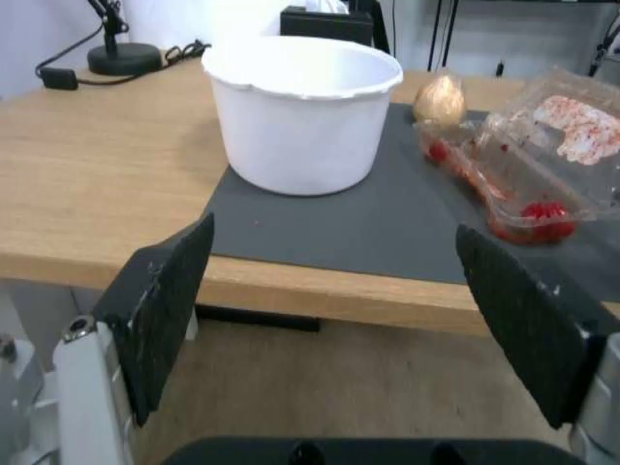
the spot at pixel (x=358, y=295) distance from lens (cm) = 25.8
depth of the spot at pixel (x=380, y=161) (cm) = 41.7
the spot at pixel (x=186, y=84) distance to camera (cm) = 60.2
